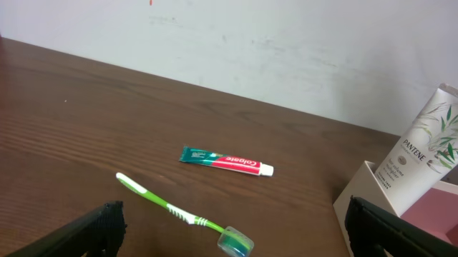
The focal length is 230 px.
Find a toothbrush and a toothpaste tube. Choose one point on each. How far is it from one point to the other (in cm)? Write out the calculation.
Toothbrush: pixel (236, 243), depth ≈ 25.2 cm
Toothpaste tube: pixel (197, 156), depth ≈ 36.2 cm
Gap in the image plane ≈ 10.0 cm
Depth gap = 36.2 - 25.2 = 11.0 cm
Straight-line distance = sqrt(gap in the image plane^2 + depth gap^2) = sqrt(10.0^2 + 11.0^2) = 14.9 cm
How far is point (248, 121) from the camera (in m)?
0.517
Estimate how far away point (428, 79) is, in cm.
57.2
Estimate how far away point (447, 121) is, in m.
0.219
